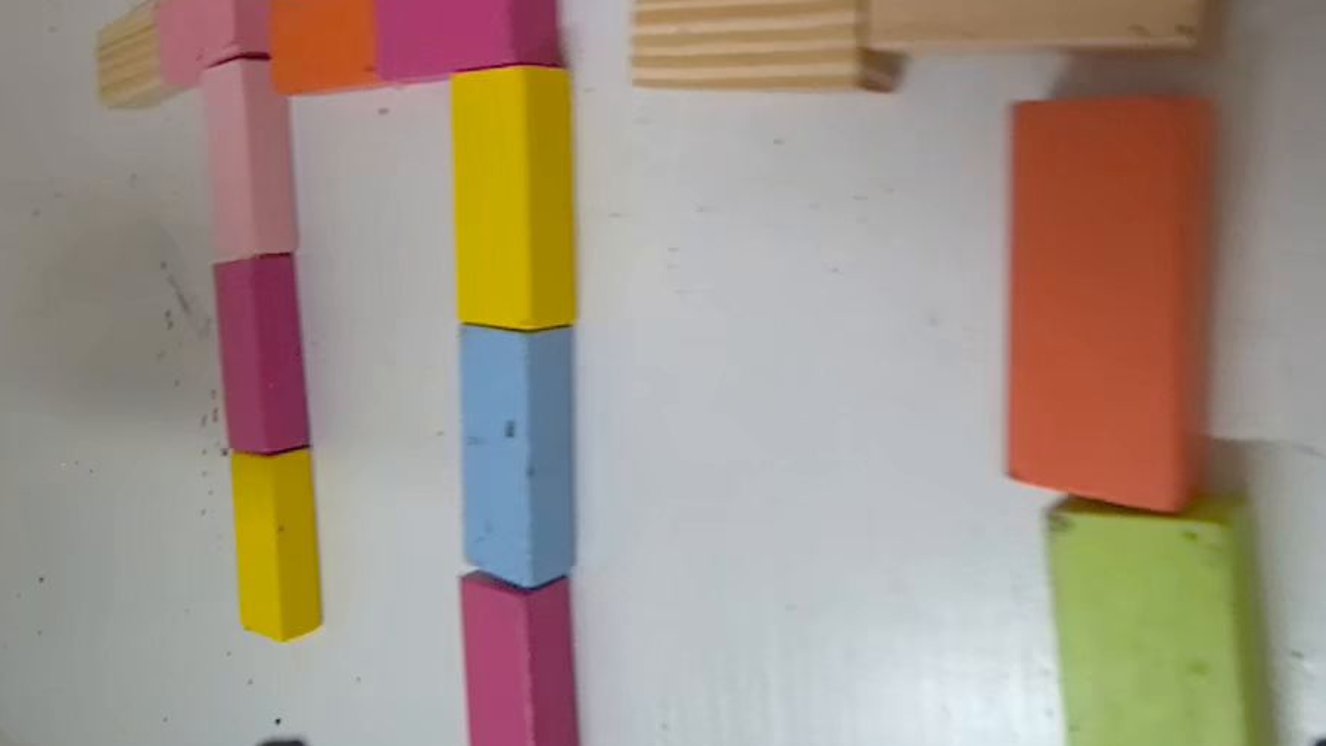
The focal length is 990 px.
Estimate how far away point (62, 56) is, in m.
0.448
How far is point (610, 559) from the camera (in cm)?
24.6
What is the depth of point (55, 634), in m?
0.489
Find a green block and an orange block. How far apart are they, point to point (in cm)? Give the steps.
Green block: at (1167, 705), depth ≈ 15.5 cm
Orange block: at (1101, 292), depth ≈ 15.7 cm
Offset across the image ≈ 6.1 cm
Depth offset = 15.7 - 15.5 = 0.2 cm
Straight-line distance = √(offset across the image² + depth offset²) = √(6.1² + 0.2²) = 6.1 cm
